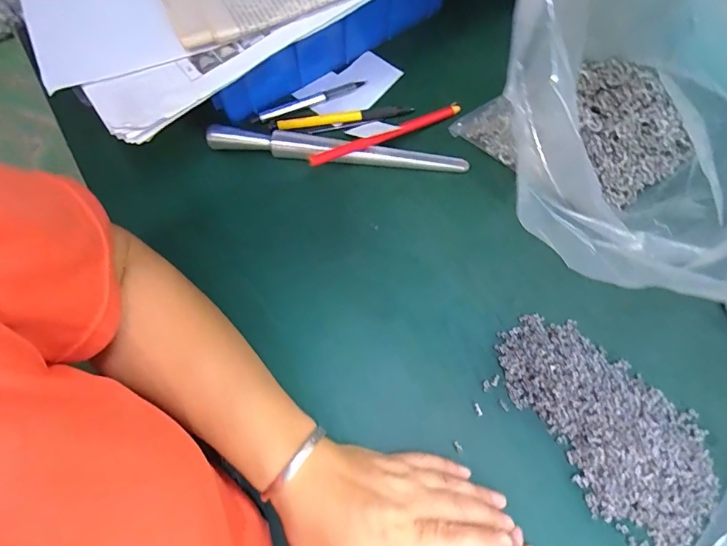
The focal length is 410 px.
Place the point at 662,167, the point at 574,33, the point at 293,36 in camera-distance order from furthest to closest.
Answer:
the point at 662,167 > the point at 293,36 > the point at 574,33

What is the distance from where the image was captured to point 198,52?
32.7 cm

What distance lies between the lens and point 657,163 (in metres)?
0.384

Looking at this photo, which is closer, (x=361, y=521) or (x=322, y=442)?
(x=361, y=521)

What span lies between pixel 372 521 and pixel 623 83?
415mm

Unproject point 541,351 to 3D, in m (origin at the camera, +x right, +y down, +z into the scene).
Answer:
(0.141, 0.062, 0.327)

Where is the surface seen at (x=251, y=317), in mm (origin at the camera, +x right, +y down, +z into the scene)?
(-93, 37, 344)

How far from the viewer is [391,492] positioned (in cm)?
26.5

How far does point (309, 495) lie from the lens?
0.249m

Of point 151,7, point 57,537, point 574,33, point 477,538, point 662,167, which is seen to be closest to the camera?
point 57,537

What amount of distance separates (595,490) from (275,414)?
24.1 cm

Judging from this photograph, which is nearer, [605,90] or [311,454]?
[311,454]

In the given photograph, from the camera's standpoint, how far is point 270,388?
0.936ft

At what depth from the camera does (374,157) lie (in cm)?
38.4

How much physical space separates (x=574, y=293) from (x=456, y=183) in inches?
5.57

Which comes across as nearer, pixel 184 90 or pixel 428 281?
pixel 184 90

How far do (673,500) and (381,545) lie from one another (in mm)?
222

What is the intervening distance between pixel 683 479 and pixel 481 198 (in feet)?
0.872

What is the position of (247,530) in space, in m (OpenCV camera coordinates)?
(-0.077, 0.170, 0.274)

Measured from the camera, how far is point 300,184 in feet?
1.279

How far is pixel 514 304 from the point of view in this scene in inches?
13.89

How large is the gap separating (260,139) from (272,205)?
64 mm

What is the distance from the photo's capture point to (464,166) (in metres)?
0.390
